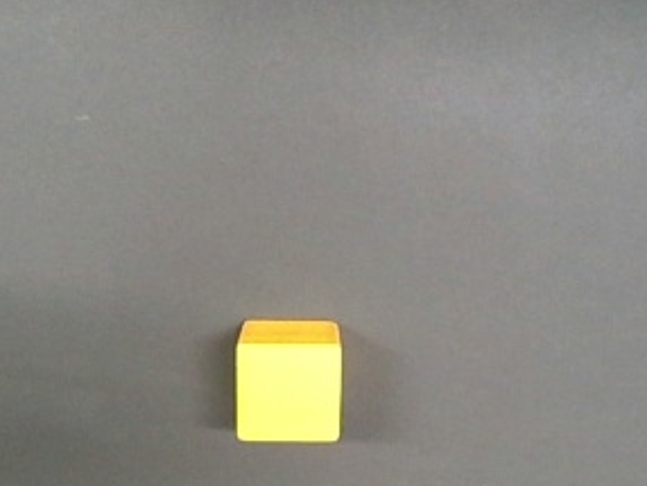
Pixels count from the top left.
By my estimate, pixel <532, 306> is 467 millimeters from the camera.
By my estimate, pixel <102, 175> is 450 millimeters from the camera.
The 3D distance between pixel <424, 315> and pixel <154, 62> comes to 189 millimeters.
The estimated depth of pixel <424, 315> from the camera is 466 millimeters.
Pixel <150, 324> sits 462 millimeters from the camera.
The 3D distance between pixel <102, 175> and pixel <150, 324> comes to 81 millimeters.
The depth of pixel <618, 154> is 457 millimeters.
The camera is separated from pixel <154, 62> by 443 millimeters.
